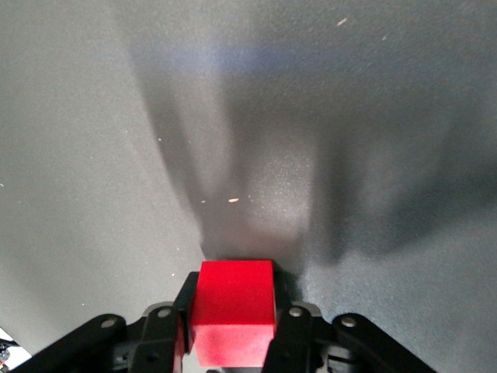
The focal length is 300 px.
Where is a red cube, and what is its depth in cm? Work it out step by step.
Location: (234, 311)
Edge pixels: (189, 313), (276, 313)
Span in pixels = 276 − 189 = 87 px
True span ≈ 3.5 cm
Depth = focal length × true span / span in pixels = 300 × 3.5 / 87 = 12.1 cm
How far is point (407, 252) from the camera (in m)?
0.123
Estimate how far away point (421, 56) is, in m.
0.083
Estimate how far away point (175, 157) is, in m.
0.125
